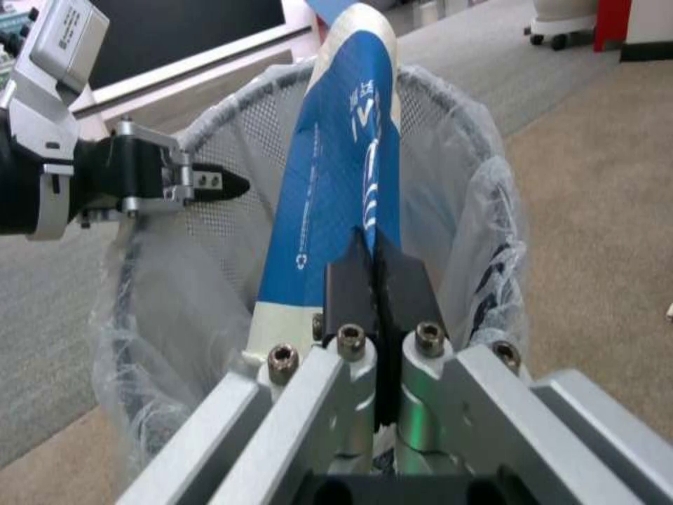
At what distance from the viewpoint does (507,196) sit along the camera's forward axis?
19.3 cm

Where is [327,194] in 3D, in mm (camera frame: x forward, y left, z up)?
(156, 6, 20)

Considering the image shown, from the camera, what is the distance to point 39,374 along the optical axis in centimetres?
72.4

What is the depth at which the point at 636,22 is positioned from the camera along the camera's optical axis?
1329mm

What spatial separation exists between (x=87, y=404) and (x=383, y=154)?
0.730 meters

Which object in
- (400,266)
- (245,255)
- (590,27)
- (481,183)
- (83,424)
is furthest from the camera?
(590,27)

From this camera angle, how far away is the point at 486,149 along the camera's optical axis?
0.206m

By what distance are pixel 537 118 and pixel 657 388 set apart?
920 millimetres

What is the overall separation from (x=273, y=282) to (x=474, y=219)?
12.6 cm

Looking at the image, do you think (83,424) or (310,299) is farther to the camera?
(83,424)

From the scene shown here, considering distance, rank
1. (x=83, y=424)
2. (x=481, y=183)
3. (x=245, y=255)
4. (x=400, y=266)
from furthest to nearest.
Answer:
(x=83, y=424) > (x=245, y=255) > (x=481, y=183) > (x=400, y=266)

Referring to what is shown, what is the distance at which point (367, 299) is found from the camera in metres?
0.102

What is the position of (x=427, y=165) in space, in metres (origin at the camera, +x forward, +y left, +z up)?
(0.249, -0.065, 0.048)

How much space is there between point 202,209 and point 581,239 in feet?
2.391

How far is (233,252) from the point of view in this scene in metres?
0.279

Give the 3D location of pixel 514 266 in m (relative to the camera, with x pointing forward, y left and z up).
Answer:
(0.176, -0.091, -0.005)

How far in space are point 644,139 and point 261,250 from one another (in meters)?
1.092

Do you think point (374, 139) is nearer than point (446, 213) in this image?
Yes

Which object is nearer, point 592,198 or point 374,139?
point 374,139

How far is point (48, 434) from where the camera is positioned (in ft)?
1.961

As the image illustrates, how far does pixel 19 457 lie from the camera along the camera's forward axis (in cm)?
57.8

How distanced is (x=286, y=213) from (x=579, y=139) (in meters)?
1.125

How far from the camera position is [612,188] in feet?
2.563
